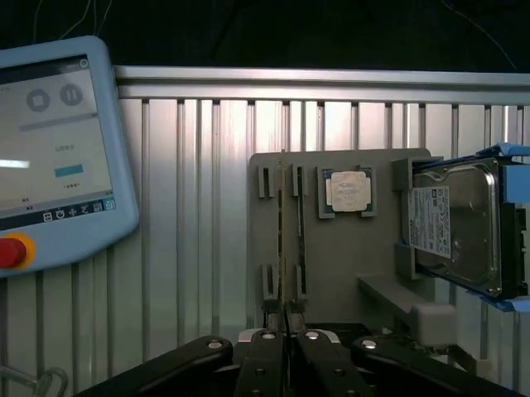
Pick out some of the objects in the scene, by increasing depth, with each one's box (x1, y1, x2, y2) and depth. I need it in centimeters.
silver hard drive: [413, 158, 503, 296], 24.9 cm
light blue tablet controller: [0, 36, 138, 277], 33.3 cm
computer processor chip: [330, 171, 372, 212], 35.4 cm
gray plastic tray: [248, 149, 430, 328], 36.6 cm

